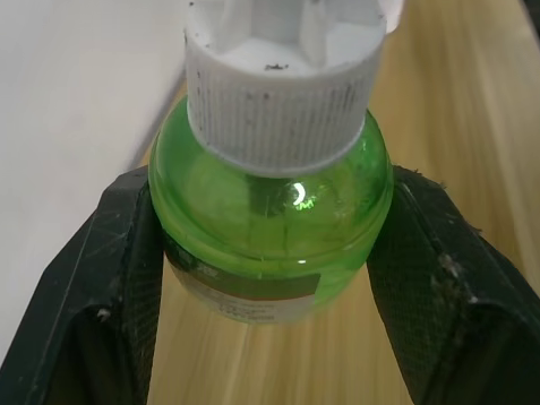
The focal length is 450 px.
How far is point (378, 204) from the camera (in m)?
0.072
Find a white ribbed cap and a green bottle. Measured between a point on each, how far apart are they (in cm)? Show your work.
White ribbed cap: pixel (285, 23), depth ≈ 5.6 cm
Green bottle: pixel (271, 172), depth ≈ 6.1 cm
Difference in the image plane ≈ 1.9 cm
Depth difference = 6.1 - 5.6 = 0.5 cm
Distance = √(difference in the image plane² + depth difference²) = √(1.9² + 0.5²) = 2.0 cm
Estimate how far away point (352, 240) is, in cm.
6.9
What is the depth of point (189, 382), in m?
0.219
